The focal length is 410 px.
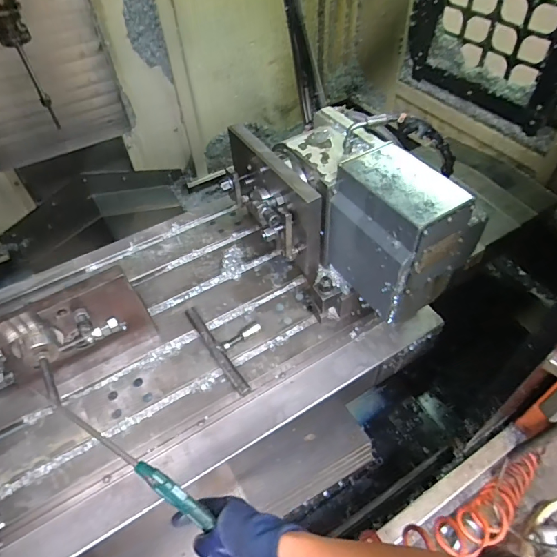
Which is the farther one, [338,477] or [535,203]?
[535,203]

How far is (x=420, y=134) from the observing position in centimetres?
74.3

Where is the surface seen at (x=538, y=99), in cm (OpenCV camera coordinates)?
(76.1, -52.3, 120.6)

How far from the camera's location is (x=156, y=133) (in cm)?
151.9

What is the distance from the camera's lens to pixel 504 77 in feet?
4.041

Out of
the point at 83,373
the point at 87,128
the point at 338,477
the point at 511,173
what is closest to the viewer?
the point at 83,373

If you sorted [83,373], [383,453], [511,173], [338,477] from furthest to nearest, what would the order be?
[511,173], [383,453], [338,477], [83,373]

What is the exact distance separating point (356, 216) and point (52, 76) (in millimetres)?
1009

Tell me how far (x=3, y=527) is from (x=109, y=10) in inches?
51.56

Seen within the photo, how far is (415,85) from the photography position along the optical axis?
1.486m

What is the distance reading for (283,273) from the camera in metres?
0.962

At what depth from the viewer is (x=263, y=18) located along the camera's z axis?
1.483 m

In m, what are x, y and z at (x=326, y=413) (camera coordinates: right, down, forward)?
(0.117, 0.330, 1.009)

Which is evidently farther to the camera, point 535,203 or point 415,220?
point 535,203

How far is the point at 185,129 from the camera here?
156.0 cm

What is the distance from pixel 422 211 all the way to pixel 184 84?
1.159 m

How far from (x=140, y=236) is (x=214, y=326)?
1.145 ft

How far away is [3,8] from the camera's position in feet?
2.094

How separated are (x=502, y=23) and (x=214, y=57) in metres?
0.917

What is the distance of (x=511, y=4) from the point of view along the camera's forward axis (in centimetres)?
113.7

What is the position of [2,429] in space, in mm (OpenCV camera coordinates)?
(-517, 282, 773)

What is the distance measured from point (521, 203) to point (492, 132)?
0.269 meters
